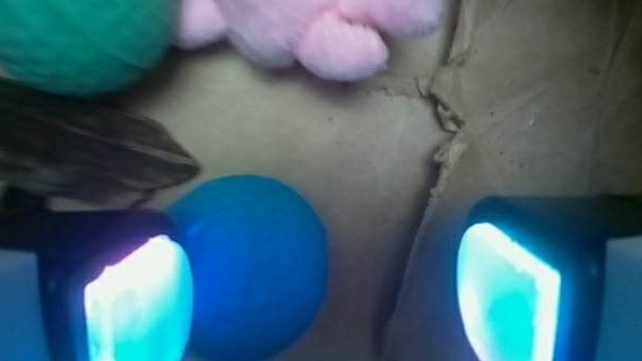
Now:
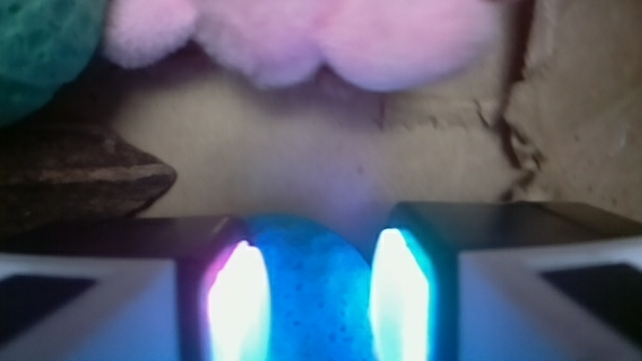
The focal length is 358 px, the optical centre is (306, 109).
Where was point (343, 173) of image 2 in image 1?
[319, 119]
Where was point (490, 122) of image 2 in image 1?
[424, 93]
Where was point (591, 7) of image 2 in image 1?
[509, 19]
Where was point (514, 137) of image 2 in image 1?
[439, 105]
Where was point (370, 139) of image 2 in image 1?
[340, 98]
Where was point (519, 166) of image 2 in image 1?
[444, 127]
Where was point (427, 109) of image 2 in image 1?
[381, 82]
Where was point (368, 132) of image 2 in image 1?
[339, 93]
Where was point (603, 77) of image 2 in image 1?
[516, 71]
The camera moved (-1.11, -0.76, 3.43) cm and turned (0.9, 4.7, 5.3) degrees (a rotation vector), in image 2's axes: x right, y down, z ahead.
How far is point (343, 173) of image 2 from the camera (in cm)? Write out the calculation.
Same point in image 1: (319, 119)
Lens distortion: small
Corrected for the turn = (319, 119) rotated by (-0.9, -4.7, -5.3) degrees = (291, 125)
Shift in x = 291 − 343 = -52 px
Pixels from centre = 291 − 306 = -15 px
Depth = (focal length × move right − pixels from centre × move ahead) / shift = (358 × (-1.11) − (-15) × 3.43) / (-52) = (-397.38 − (-51.45)) / (-52) = -345.93 / (-52) = 6.7 cm
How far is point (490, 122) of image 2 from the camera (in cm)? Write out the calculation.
Same point in image 1: (424, 93)
Lens distortion: small
Corrected for the turn = (424, 93) rotated by (-0.9, -4.7, -5.3) degrees = (391, 90)
Shift in x = 391 − 490 = -99 px
Pixels from centre = 391 − 306 = 85 px
Depth = (focal length × move right − pixels from centre × move ahead) / shift = (358 × (-1.11) − 85 × 3.43) / (-99) = (-397.38 − 291.55) / (-99) = -688.93 / (-99) = 7.0 cm
